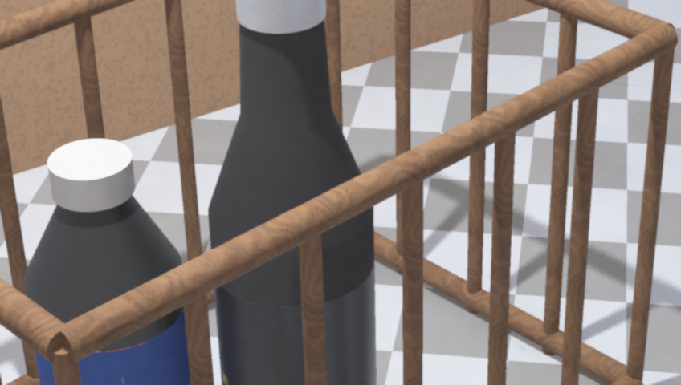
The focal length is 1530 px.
Query: So is the bottle at 105,265 further from the camera than 20 centimetres, would you say?
[A] No
[B] Yes
Result: [B] Yes
Query: What distance is point 57,259 from the camera at?
[A] 28.8 centimetres
[B] 15.0 centimetres
[C] 55.0 centimetres
Result: [C] 55.0 centimetres
Query: How far is the bottle at 105,265 from point 544,6?
[A] 20.8 centimetres
[B] 10.2 centimetres
Result: [A] 20.8 centimetres
Query: hey which is further back, point 18,63 or point 544,6
[A] point 544,6
[B] point 18,63
Result: [B] point 18,63
Query: Quick one: depth of point 233,204?
[A] 36.6 centimetres
[B] 25.1 centimetres
[C] 53.4 centimetres
[D] 17.2 centimetres
Result: [C] 53.4 centimetres
